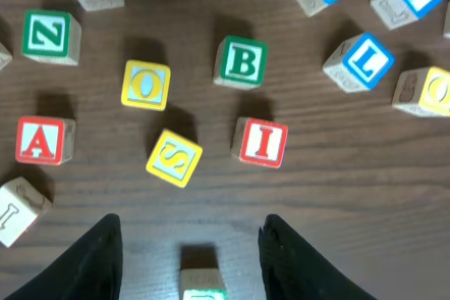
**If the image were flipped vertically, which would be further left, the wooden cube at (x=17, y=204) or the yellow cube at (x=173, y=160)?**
the wooden cube

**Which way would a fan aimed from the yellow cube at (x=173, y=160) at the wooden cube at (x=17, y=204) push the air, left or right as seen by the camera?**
left

